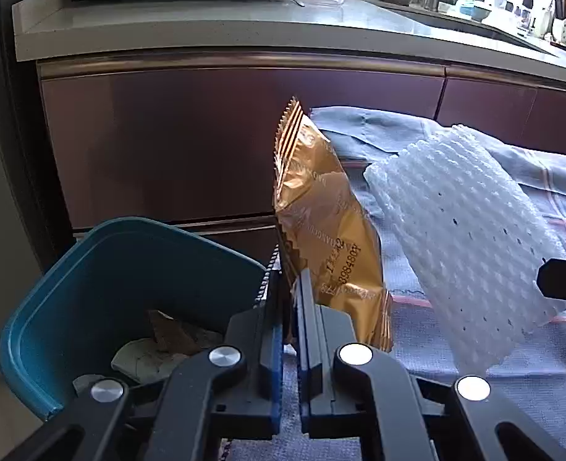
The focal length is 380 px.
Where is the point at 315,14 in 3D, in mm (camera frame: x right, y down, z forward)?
(57, -377, 590)

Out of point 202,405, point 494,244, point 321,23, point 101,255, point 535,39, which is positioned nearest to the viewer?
point 202,405

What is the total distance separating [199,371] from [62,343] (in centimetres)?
30.6

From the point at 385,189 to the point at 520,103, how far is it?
0.827m

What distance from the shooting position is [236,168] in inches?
25.62

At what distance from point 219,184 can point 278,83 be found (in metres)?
0.207

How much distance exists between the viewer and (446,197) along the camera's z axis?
0.178m

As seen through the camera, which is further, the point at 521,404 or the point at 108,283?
the point at 108,283

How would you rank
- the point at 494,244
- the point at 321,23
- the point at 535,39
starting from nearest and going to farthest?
the point at 494,244, the point at 321,23, the point at 535,39

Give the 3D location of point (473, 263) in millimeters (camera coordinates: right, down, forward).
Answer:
(91, 18, 167)

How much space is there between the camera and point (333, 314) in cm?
9.8

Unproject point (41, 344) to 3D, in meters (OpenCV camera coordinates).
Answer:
(-0.208, 0.106, 0.271)

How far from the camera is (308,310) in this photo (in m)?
0.098

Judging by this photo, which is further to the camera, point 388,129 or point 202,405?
point 388,129

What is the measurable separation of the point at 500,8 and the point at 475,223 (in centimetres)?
148.9

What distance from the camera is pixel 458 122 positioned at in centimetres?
73.4

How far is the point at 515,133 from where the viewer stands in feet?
2.686

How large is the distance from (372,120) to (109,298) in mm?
352

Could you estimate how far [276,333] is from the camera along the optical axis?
93mm

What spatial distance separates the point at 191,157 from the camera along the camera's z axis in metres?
0.610

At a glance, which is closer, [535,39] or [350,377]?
[350,377]

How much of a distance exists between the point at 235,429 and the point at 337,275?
7.4cm

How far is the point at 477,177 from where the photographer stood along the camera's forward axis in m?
0.179
